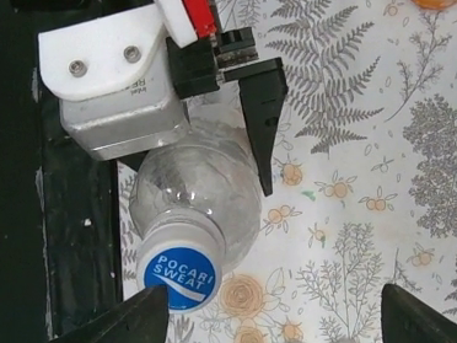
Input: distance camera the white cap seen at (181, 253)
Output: 164 millimetres.
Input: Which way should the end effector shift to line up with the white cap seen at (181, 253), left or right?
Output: Left.
